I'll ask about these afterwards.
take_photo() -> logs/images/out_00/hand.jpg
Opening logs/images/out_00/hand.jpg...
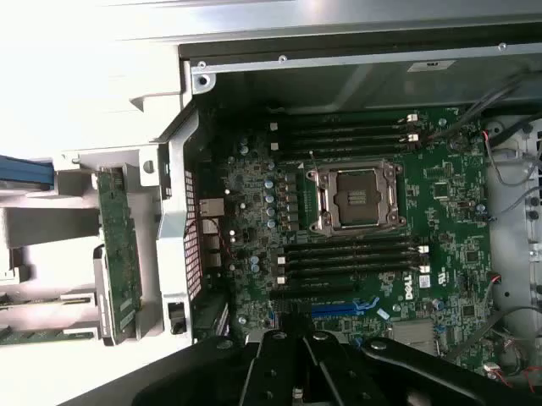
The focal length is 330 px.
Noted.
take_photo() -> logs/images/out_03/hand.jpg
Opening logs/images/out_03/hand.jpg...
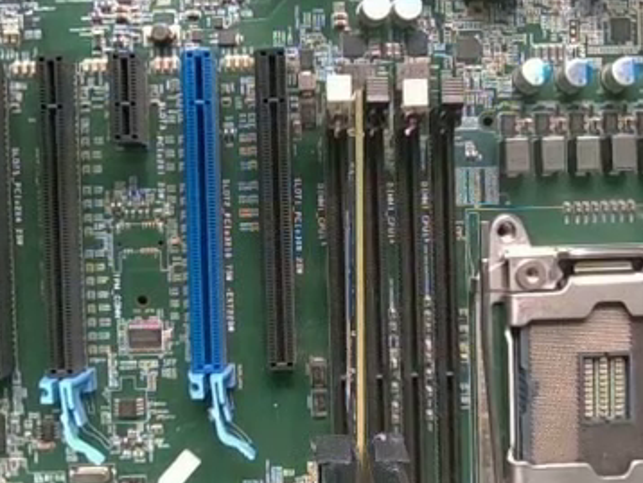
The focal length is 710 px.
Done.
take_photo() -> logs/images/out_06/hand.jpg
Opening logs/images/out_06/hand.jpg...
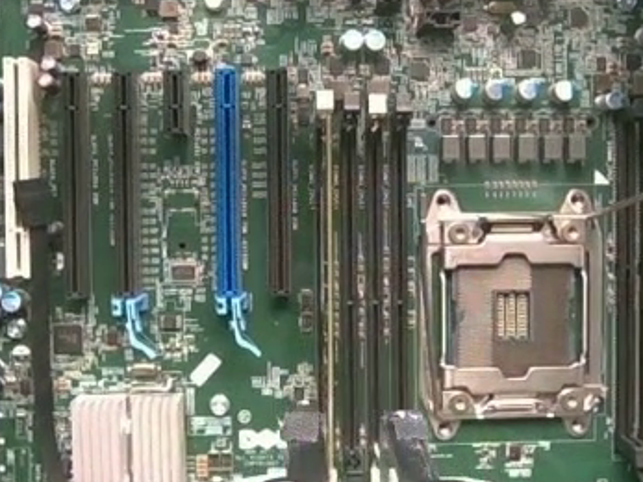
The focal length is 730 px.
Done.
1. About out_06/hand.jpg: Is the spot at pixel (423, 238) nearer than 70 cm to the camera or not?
yes
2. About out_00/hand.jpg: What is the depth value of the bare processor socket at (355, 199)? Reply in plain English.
35.2 cm from the camera.
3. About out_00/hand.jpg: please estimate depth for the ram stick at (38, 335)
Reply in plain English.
About 35.6 cm.
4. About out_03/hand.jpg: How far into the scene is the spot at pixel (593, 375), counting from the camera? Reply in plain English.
That's 21.1 cm.
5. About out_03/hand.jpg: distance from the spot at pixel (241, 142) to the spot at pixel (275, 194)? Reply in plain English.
About 2.0 cm.
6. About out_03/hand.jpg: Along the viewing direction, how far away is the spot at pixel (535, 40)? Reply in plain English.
21.1 cm.
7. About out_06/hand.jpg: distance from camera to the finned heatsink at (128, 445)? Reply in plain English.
Around 29.7 cm.
